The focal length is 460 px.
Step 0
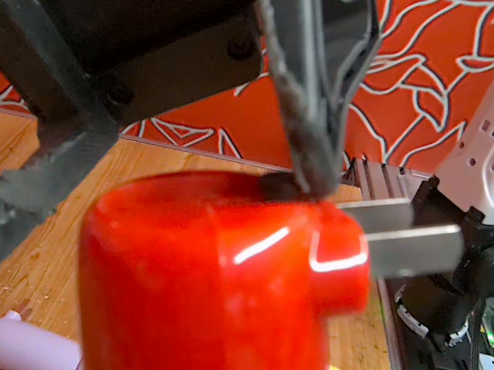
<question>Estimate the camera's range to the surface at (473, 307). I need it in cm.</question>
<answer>Approximately 47.2cm</answer>
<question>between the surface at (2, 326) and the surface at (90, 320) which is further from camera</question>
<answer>The surface at (2, 326)</answer>
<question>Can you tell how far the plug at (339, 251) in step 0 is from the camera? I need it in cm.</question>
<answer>Approximately 6.5cm</answer>
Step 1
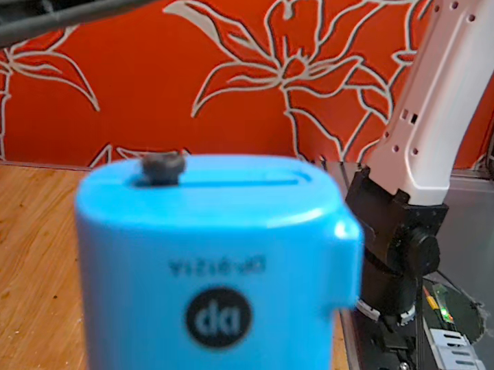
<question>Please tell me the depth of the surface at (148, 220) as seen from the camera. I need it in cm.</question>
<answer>Approximately 5.6cm</answer>
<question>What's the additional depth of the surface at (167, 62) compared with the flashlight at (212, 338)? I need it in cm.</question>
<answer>Approximately 67.6cm</answer>
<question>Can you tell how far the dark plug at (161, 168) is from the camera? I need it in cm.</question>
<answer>Approximately 6.9cm</answer>
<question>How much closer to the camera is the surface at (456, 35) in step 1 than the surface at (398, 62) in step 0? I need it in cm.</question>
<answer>31.3cm</answer>
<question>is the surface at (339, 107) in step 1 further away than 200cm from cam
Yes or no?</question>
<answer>No</answer>
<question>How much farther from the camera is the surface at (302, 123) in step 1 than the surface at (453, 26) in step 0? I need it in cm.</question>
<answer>11.2cm</answer>
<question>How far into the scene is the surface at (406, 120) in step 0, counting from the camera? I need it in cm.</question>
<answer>Approximately 74.9cm</answer>
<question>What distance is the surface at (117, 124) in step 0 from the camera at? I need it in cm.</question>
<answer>Approximately 14.8cm</answer>
